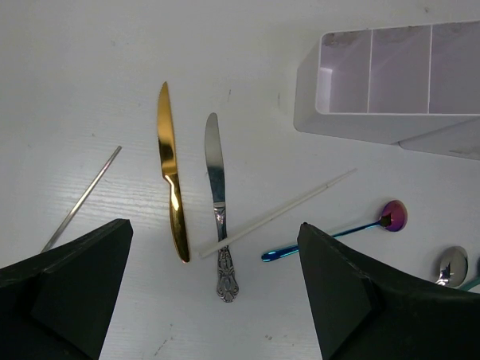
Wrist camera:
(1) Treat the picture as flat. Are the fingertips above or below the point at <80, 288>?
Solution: Above.
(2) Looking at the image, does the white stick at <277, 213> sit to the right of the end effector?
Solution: Yes.
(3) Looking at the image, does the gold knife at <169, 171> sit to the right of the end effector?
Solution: No.
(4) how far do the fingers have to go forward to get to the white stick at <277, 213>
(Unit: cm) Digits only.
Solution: 14.7
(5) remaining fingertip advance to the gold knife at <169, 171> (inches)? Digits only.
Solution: 6.9
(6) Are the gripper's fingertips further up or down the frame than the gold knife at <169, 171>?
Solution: Down.
